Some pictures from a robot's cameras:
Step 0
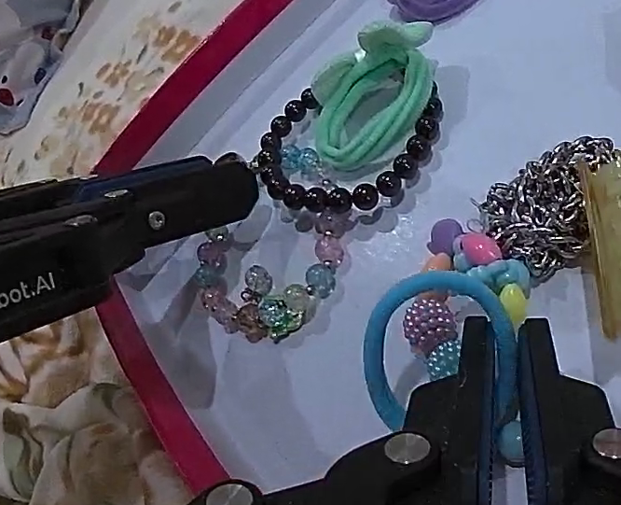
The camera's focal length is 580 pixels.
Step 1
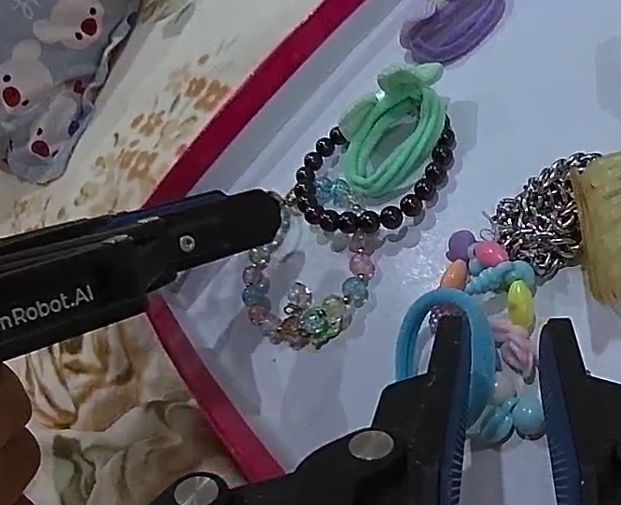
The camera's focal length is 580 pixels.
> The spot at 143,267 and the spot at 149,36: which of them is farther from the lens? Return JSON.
{"estimate": "spot at 149,36"}
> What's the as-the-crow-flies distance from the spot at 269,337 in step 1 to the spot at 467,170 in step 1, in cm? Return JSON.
{"estimate_cm": 9.5}
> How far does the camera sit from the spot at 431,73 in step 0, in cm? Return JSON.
{"estimate_cm": 17.5}
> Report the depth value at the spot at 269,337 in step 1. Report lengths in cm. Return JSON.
{"estimate_cm": 21.4}
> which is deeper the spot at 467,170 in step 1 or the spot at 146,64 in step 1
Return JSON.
{"estimate": "spot at 146,64 in step 1"}
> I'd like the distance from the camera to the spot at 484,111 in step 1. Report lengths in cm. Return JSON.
{"estimate_cm": 20.4}
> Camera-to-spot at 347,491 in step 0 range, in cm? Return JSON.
{"estimate_cm": 7.5}
